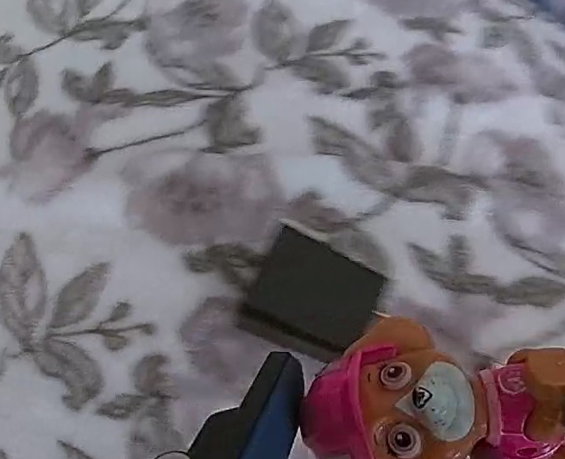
Need the farther of the point at <290, 254> and the point at <431, 422> from the camera. Reply in plain English. Answer: Depth comparison of the point at <290, 254> and the point at <431, 422>: the farther is the point at <290, 254>.
Depth to the point at <239, 289>, please. Answer in cm. Reply in plain English. Answer: The range from the camera to the point at <239, 289> is 22.8 centimetres.
Next, the distance between the point at <217, 374> and the point at <290, 254>. Answer in cm. Reply in plain English. Answer: The direct distance between the point at <217, 374> and the point at <290, 254> works out to 5.8 centimetres.
Measure how much further back the point at <323, 175> is relative to the point at <217, 374>. Answer in cm. Reply in plain English. Answer: The point at <323, 175> is farther from the camera than the point at <217, 374> by 4.0 centimetres.
Would the point at <113, 279> be more than 48 centimetres from the camera in this shot? Answer: No.
